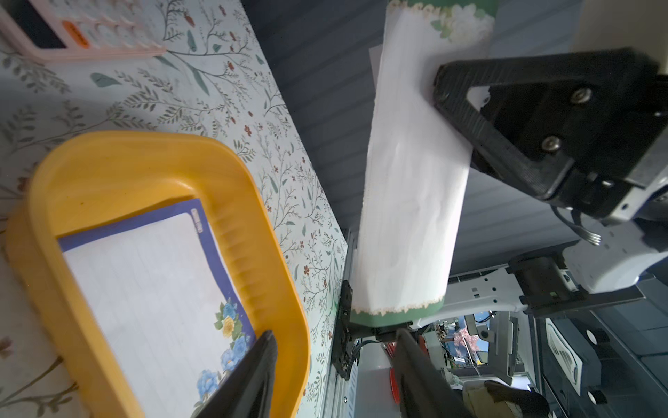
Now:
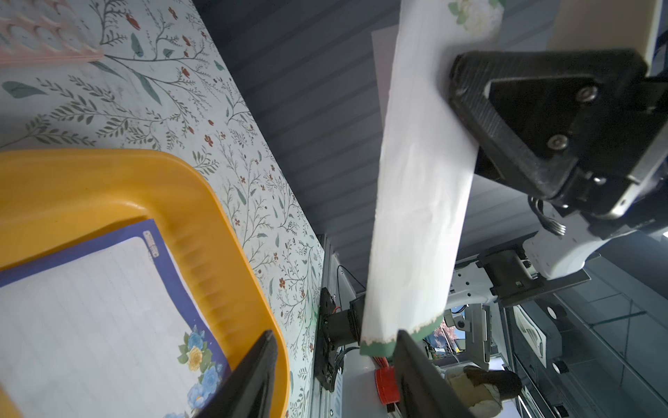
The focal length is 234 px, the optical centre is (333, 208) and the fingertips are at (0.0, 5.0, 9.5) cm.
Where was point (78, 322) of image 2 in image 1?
[140, 280]
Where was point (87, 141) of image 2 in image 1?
[150, 126]
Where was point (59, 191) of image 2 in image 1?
[130, 168]
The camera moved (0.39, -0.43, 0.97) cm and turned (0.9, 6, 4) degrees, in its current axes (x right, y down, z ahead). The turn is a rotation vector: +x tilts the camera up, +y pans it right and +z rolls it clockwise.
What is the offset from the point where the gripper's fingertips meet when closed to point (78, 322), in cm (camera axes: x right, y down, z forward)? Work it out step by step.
Match in image 1: (140, 280)
Lens distortion: small
Without the rotation = (140, 280) rotated by (-0.9, -6, -4) degrees = (100, 307)
Disparity in x = 100 - 78 = 22 px
Pixels from centre = 100 - 333 = -233 px
Depth = (focal length · move right - pixels from centre · move ahead) / disparity = (234 · 0.39 - (-233) · 0.97) / 22 = (91.26 - (-226.01)) / 22 = 317.27 / 22 = 14.4 cm
Right of the camera ≈ -15.7 cm
Down from the camera ≈ 6.5 cm
From the fingertips = (right, down, depth) - fingertips = (-15.7, 6.5, 14.4) - (0.0, 5.0, 9.5) = (-15.7, 1.5, 4.9) cm
Would the fingertips close on that exact spot? no
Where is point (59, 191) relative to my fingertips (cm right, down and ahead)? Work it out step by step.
Match in image 1: (130, 168)
Lens distortion: small
Without the rotation = (130, 168) rotated by (-0.9, -6, -4) degrees = (81, 184)
Disparity in x = 81 - 59 = 22 px
Pixels from centre = 81 - 333 = -252 px
Depth = (focal length · move right - pixels from centre · move ahead) / disparity = (234 · 0.39 - (-252) · 0.97) / 22 = (91.26 - (-244.44)) / 22 = 335.7 / 22 = 15.3 cm
Right of the camera = (x - centre x) · depth / focal length = (59 - 333) · 15.3 / 234 = -17.9 cm
Down from the camera = (y - centre y) · depth / focal length = (191 - 208) · 15.3 / 234 = -1.1 cm
From the fingertips = (right, down, depth) - fingertips = (-17.9, -1.1, 15.3) - (0.0, 5.0, 9.5) = (-17.9, -6.1, 5.8) cm
Would the fingertips close on that exact spot? no
